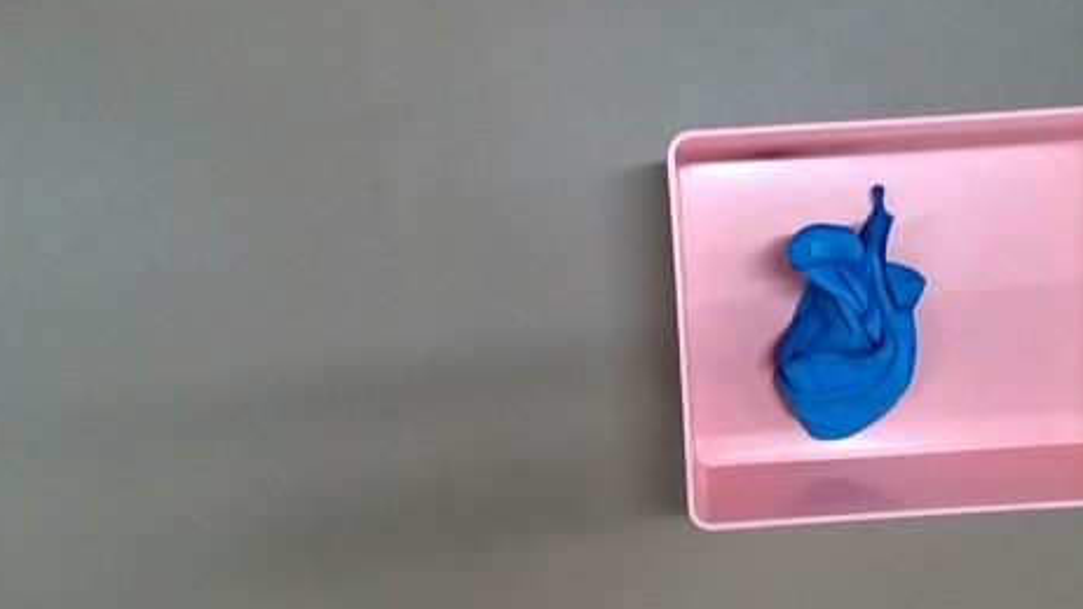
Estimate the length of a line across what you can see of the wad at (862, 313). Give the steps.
Physical size ~ 7.9 cm
Opposite edges: (796, 307), (915, 319)
Size in the image = sqrt((915 - 796)**2 + (319 - 307)**2) = 120 px
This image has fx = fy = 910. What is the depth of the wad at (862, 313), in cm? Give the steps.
Distance = focal length * physical size / size in the image = 910 * 7.9 / 120 = 59.9 cm
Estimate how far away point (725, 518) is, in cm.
57.6
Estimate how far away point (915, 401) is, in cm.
64.8
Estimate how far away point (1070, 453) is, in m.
0.636
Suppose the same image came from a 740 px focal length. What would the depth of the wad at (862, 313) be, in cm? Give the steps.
Distance = focal length * physical size / size in the image = 740 * 7.9 / 120 = 48.7 cm
